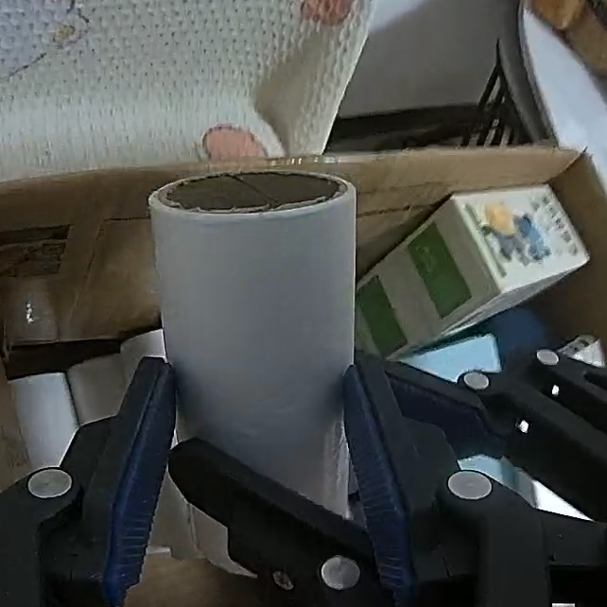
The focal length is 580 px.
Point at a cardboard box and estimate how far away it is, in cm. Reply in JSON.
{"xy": [487, 251], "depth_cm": 23.4}
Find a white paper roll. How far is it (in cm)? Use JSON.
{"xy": [41, 397], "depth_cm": 24.4}
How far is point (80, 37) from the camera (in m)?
0.303
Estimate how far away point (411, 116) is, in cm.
92.8
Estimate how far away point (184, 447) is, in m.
0.109
